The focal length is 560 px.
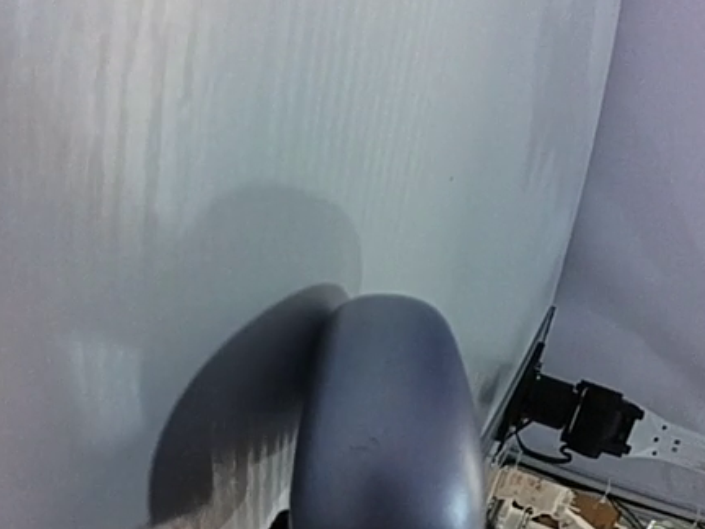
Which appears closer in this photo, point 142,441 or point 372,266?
point 142,441

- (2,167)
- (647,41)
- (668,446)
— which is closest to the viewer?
(2,167)

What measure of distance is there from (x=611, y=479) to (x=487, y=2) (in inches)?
37.29

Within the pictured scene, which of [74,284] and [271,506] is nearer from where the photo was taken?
[74,284]

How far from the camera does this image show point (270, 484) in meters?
0.11

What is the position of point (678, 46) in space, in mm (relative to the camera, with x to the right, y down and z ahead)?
(466, -312, 661)

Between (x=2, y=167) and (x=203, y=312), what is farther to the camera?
(x=203, y=312)

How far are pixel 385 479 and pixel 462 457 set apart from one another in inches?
0.46

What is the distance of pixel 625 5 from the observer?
2.232ft

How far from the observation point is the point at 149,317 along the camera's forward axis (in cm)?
6.3

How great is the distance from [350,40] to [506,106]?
0.423 ft

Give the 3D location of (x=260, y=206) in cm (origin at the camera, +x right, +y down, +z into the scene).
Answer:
(-1.3, -0.8, 7.7)

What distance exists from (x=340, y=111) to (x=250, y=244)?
2.8 centimetres

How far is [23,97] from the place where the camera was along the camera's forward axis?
39mm

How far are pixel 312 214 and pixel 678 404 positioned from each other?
907mm

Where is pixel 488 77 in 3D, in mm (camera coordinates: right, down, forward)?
(42, -58, 163)

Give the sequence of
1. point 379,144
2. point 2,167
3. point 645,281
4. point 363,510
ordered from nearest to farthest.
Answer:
point 2,167, point 363,510, point 379,144, point 645,281

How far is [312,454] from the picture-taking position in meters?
0.07

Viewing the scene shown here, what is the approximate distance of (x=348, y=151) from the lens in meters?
0.10

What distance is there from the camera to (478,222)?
206 mm

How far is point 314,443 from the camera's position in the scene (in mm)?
72

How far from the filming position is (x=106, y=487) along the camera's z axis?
0.06 meters

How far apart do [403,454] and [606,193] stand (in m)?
0.80
